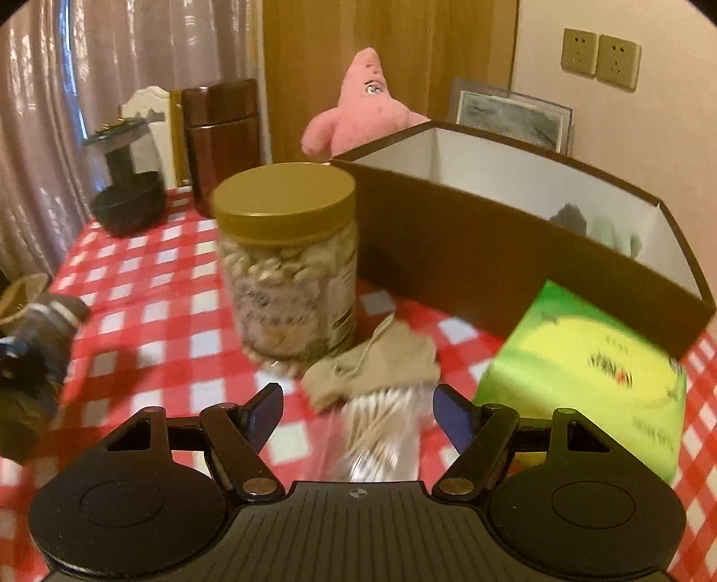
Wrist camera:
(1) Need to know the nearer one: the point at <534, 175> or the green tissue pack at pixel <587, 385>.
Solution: The green tissue pack at pixel <587, 385>
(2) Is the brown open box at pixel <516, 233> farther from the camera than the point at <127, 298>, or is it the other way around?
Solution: The point at <127, 298>
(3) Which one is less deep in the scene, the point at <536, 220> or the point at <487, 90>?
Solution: The point at <536, 220>
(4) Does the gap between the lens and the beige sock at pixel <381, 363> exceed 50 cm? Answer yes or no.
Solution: No
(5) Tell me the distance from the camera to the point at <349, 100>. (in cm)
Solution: 44.8 cm
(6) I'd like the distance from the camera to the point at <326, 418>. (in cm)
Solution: 22.7 cm
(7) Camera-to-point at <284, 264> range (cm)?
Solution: 18.8 cm
